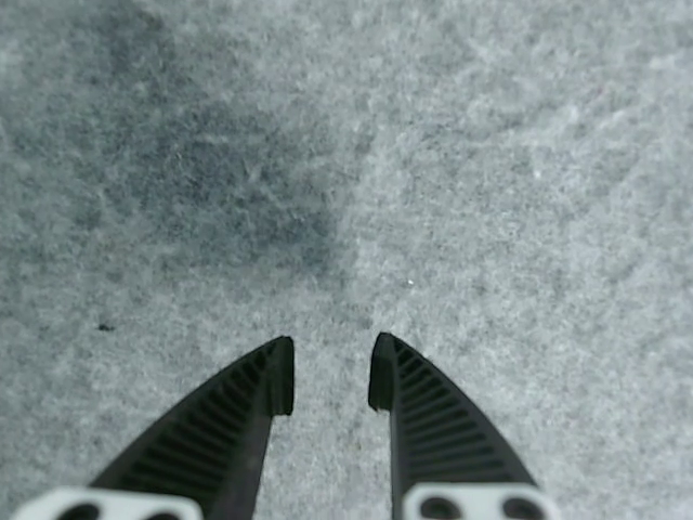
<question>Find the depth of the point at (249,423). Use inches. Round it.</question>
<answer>4 inches, roughly.</answer>
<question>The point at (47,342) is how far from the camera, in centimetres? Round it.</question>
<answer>The camera is 16 centimetres from the point at (47,342).</answer>
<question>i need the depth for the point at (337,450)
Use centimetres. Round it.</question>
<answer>It's about 16 centimetres away.</answer>
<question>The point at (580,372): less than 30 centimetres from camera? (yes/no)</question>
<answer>Yes</answer>
